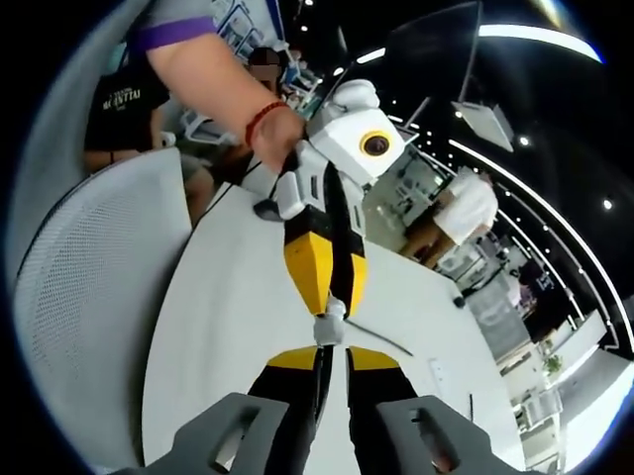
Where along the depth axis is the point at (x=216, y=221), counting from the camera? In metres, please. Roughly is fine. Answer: 0.39
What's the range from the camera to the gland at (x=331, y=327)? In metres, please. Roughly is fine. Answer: 0.11
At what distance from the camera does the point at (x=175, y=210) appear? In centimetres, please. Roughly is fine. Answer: 28
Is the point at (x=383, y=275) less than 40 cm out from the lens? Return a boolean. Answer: false
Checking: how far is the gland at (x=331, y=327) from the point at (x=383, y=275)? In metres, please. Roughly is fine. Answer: 0.53
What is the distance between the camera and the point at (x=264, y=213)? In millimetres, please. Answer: 479
